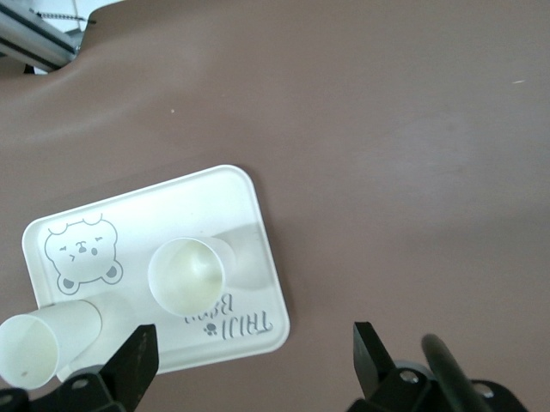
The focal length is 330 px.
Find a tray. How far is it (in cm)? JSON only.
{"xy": [88, 252], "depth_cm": 41.8}
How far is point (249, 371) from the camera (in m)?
0.396
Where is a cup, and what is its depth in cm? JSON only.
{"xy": [40, 339], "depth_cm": 36.0}
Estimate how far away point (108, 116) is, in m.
0.410
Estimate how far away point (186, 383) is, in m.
0.407
